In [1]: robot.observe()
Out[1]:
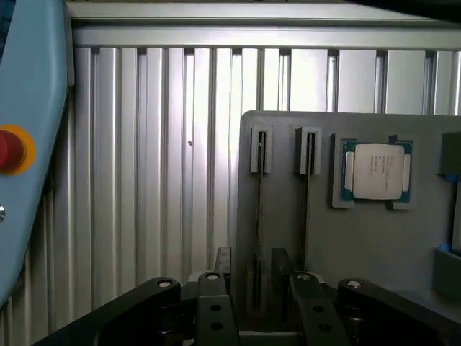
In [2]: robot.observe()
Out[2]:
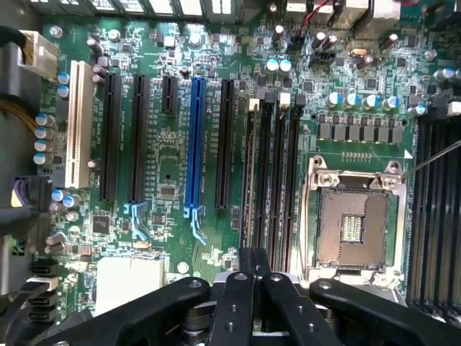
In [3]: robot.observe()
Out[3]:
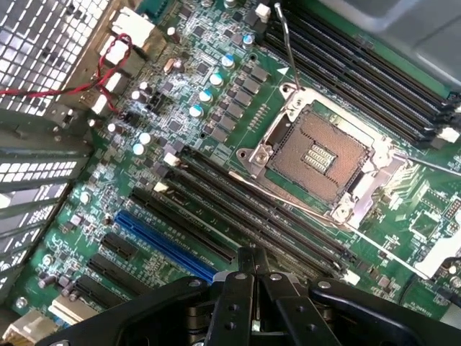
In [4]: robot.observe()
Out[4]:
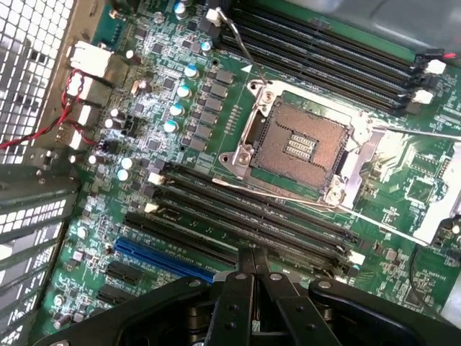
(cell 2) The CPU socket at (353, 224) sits 0.205 m from the camera.
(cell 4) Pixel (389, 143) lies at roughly 0.201 m from the camera.
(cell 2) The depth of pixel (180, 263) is 0.207 m.
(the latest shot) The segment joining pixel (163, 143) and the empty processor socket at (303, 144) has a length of 0.102 m.
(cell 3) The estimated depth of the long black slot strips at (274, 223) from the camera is 0.205 m.
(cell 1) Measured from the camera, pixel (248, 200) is 0.233 m away.
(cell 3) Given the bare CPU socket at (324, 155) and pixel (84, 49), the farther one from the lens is the bare CPU socket at (324, 155).
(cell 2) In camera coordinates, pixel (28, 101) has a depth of 0.199 m.
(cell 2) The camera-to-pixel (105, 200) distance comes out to 0.196 m.
